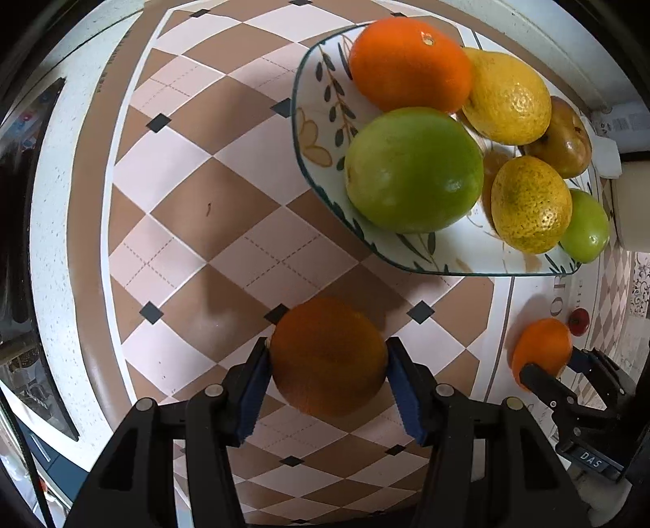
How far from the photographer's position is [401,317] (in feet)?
0.474

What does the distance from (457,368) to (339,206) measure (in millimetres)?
145

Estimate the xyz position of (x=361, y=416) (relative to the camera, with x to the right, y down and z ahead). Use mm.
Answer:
(23, 97, 152)

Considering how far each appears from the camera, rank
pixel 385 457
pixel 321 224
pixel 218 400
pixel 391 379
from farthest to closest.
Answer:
pixel 385 457
pixel 321 224
pixel 391 379
pixel 218 400

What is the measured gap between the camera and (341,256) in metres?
0.135

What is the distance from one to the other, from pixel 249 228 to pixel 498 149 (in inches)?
6.96

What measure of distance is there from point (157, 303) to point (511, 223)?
0.681 feet

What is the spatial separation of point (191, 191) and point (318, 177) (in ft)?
0.244

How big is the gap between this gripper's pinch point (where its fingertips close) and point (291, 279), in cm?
3.8

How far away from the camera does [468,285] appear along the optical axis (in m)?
0.149

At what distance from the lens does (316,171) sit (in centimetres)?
10.0

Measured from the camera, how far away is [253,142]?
119 mm

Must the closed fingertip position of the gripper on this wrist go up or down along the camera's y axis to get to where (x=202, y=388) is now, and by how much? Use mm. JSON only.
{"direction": "down", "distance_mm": 37}

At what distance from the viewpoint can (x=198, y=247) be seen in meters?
0.124

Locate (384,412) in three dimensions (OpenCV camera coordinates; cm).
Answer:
(4.0, 9.6, 15.4)

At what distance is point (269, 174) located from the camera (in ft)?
0.405

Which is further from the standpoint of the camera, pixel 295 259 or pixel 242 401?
pixel 295 259

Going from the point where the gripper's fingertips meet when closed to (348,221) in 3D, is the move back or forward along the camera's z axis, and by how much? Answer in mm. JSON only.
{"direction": "back", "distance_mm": 28}

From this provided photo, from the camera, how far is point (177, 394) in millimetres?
133

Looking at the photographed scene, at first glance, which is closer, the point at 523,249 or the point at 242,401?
the point at 242,401

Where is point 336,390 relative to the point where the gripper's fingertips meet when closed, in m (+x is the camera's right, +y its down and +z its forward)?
(0.004, 0.012, -0.036)

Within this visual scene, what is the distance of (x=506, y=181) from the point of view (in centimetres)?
10.3

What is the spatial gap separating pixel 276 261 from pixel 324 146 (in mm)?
64

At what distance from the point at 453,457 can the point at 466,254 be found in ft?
0.353

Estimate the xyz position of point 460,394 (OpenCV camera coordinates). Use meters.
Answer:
(0.046, 0.041, 0.070)

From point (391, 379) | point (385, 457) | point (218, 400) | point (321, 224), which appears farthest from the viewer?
point (385, 457)

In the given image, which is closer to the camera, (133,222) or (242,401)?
(242,401)
